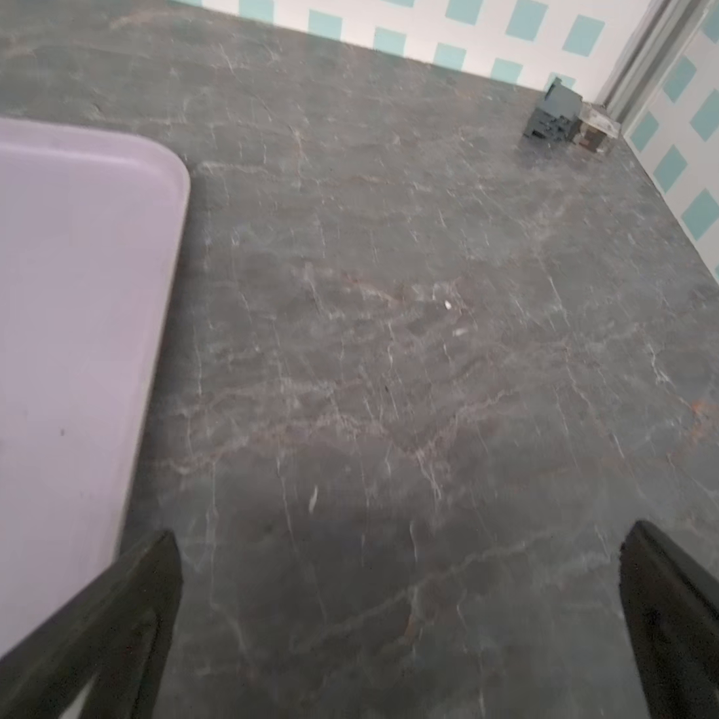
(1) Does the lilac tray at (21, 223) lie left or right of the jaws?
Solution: left
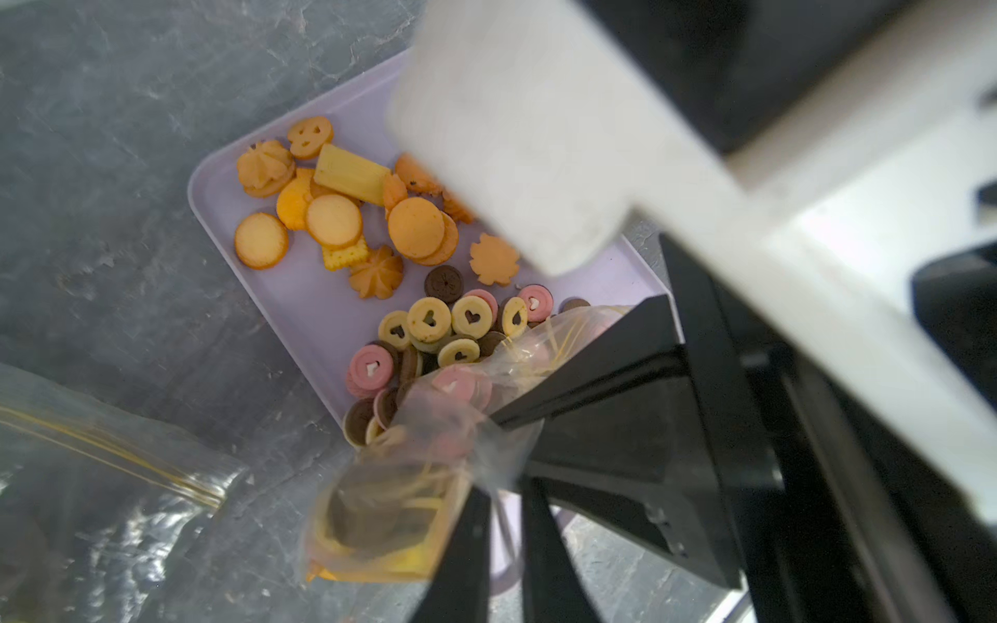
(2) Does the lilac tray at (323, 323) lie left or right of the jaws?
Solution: left
